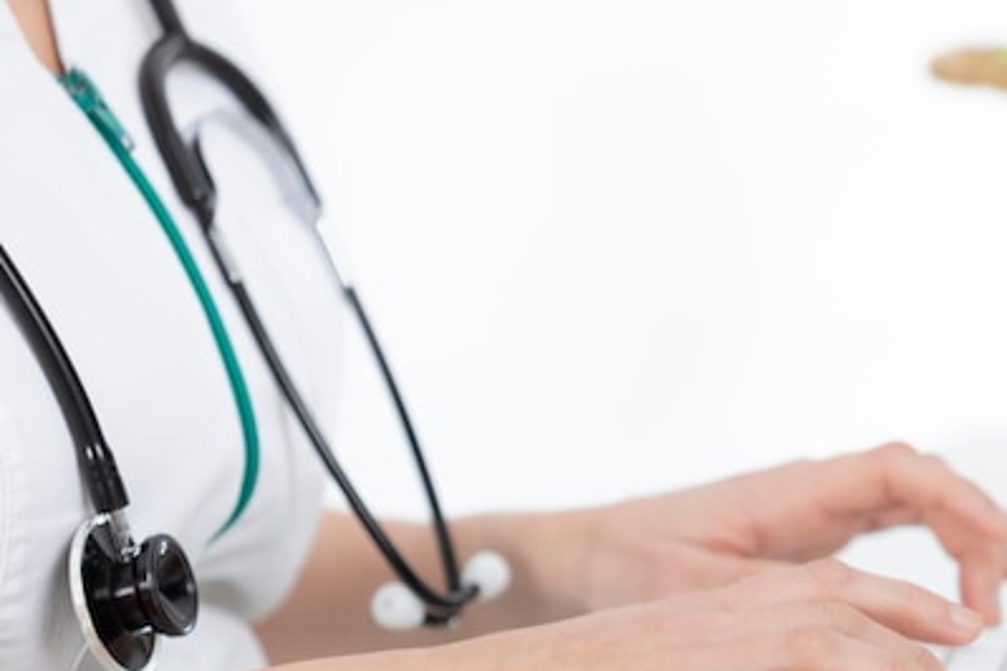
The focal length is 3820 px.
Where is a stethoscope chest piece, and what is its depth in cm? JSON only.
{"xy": [129, 594], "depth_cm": 107.6}
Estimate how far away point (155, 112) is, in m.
1.202
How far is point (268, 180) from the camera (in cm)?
127.7
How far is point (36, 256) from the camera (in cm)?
110.5
